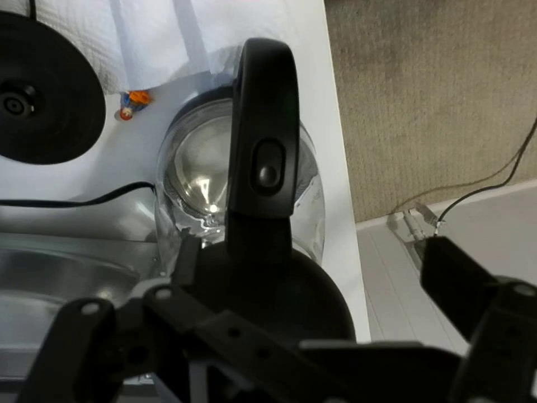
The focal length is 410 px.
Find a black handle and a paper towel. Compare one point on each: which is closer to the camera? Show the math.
Black handle: at (266, 101), depth: about 24.6 cm
Paper towel: at (149, 42), depth: about 33.0 cm
Compare the depths: 24.6 < 33.0
Closer: black handle
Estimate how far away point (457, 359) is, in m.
0.090
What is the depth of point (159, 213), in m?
0.437
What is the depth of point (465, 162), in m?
1.393
